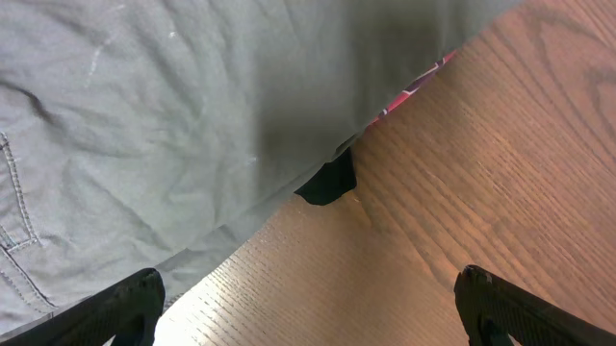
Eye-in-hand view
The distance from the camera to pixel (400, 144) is 26.9 cm.
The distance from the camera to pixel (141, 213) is 20.1 cm.
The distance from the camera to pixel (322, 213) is 25.7 cm.
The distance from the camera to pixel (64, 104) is 19.5 cm.
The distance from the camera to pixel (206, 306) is 24.1 cm.
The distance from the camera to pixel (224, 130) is 21.2 cm.
